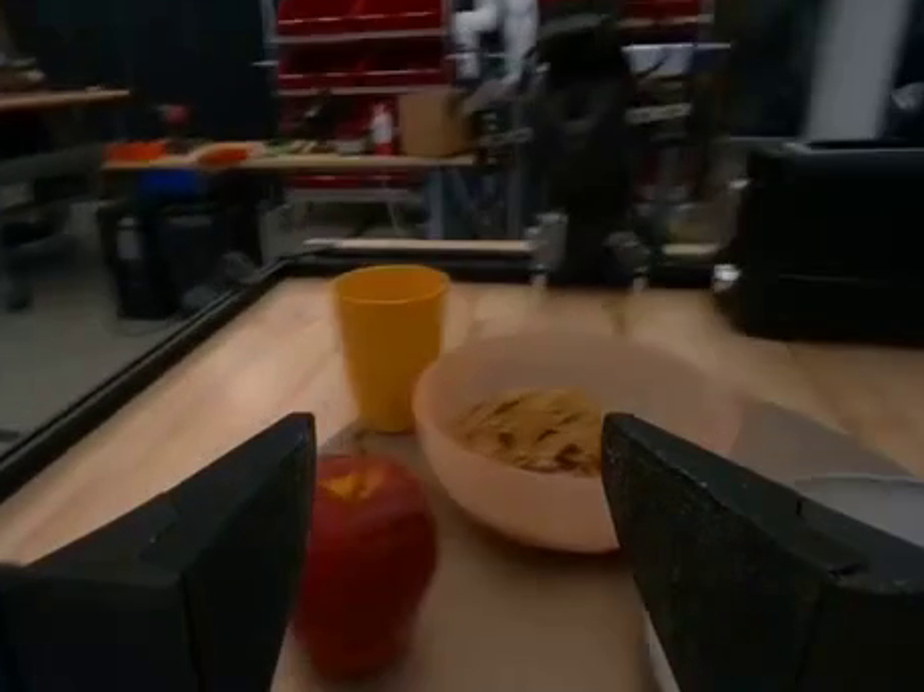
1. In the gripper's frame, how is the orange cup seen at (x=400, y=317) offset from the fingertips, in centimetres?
Move 1.9 centimetres to the left, 7.7 centimetres down and 30.1 centimetres forward.
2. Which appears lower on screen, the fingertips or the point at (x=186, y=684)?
In the 2D image, the point at (x=186, y=684) appears lower than the fingertips.
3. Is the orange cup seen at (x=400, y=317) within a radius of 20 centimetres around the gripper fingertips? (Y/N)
N
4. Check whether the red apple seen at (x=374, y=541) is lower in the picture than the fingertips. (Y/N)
Y.
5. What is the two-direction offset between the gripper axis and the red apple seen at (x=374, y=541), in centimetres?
Aligning the claw with the red apple seen at (x=374, y=541) in the end effector's frame takes 2.5 centimetres to the left and 10.1 centimetres down.
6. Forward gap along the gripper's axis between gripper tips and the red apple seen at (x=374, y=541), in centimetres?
I'd say 10.7 centimetres.
